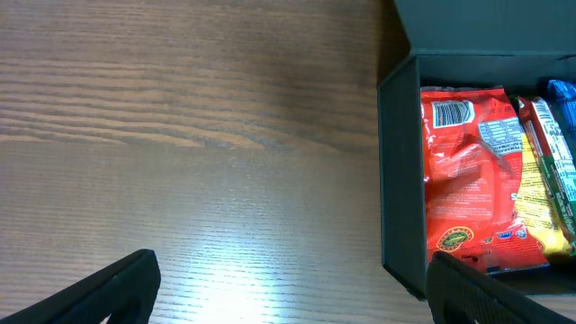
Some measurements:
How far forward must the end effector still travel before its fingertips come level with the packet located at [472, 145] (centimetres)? 14.6 centimetres.
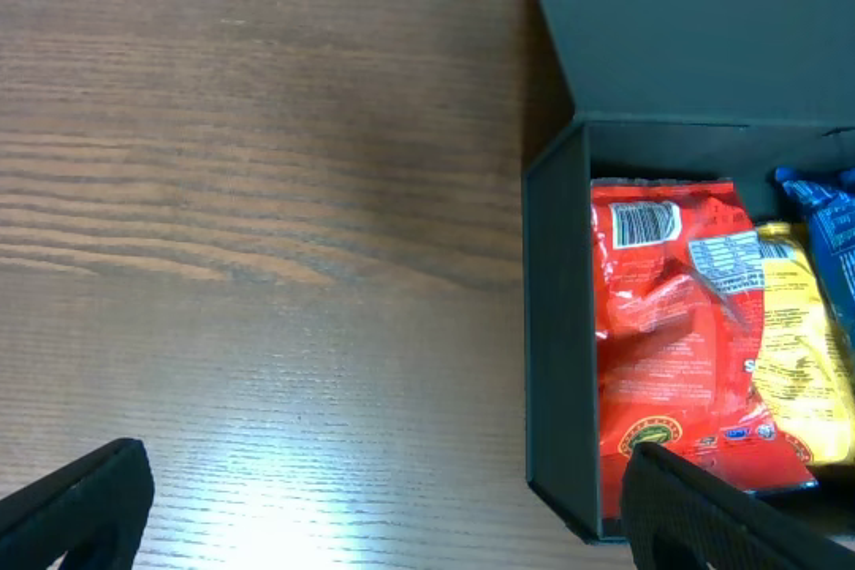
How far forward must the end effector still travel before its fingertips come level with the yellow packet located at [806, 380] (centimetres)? 13.5 centimetres.
